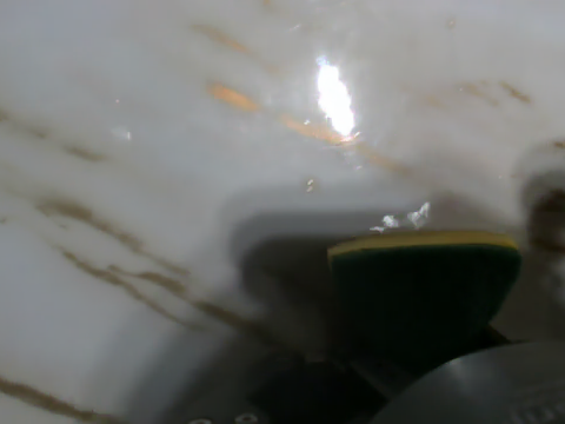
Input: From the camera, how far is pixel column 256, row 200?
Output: Approximately 0.204 m
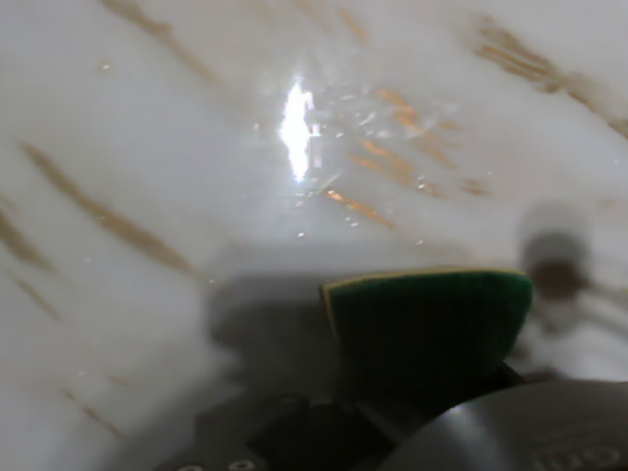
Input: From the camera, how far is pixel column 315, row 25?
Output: Approximately 0.208 m
